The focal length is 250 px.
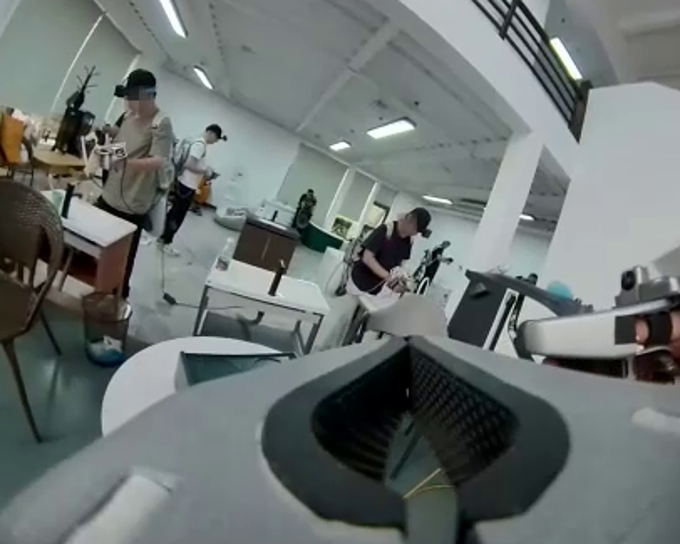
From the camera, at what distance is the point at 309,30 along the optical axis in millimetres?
1910

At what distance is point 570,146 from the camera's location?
1.725 metres

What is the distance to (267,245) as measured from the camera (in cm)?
356.1

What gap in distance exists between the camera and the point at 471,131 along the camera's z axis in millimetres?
2519

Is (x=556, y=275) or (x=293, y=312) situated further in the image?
(x=556, y=275)

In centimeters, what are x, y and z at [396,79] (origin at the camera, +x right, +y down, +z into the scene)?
(51.5, -207.2, 218.2)

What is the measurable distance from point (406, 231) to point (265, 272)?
3.617 ft

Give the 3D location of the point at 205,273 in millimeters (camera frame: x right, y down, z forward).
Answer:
(-1627, 66, 3080)

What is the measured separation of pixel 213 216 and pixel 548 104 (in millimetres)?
6216

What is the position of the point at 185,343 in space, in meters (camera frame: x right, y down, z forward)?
(-0.361, 0.176, 0.585)

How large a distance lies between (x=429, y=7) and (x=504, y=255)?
198.5 cm

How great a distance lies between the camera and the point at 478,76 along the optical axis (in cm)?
125.1

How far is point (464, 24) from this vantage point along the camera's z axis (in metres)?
1.048

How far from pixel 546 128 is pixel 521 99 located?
47.4 cm

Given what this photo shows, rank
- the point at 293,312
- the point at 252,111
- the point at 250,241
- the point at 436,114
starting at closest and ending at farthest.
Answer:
1. the point at 293,312
2. the point at 436,114
3. the point at 250,241
4. the point at 252,111

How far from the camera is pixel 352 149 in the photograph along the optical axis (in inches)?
182.64

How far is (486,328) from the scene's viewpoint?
1254mm

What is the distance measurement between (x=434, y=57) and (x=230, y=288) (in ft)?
7.708

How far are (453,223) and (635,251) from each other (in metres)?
3.992

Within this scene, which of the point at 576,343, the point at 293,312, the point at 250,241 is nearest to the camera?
the point at 576,343

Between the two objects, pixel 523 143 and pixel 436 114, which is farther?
pixel 436 114

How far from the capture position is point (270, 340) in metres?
1.706

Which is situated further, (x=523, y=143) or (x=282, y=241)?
(x=282, y=241)
